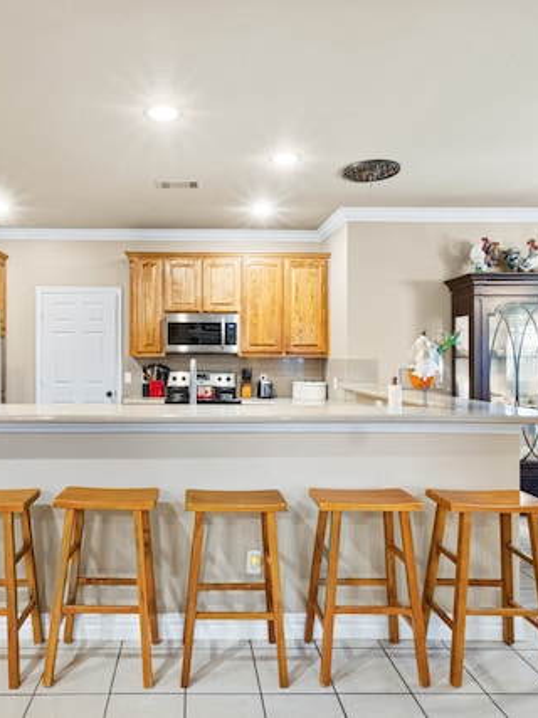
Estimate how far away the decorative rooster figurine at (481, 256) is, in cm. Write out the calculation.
Opposite edges: (481, 237), (482, 272)
Physical span ≈ 28.9 cm
Apparent span = √((482 - 481)² + (272 - 237)²) = 35 px
Focal length ≈ 530 px
Depth = focal length · physical span / apparent span = 530 · 28.9 / 35 = 437.6 cm
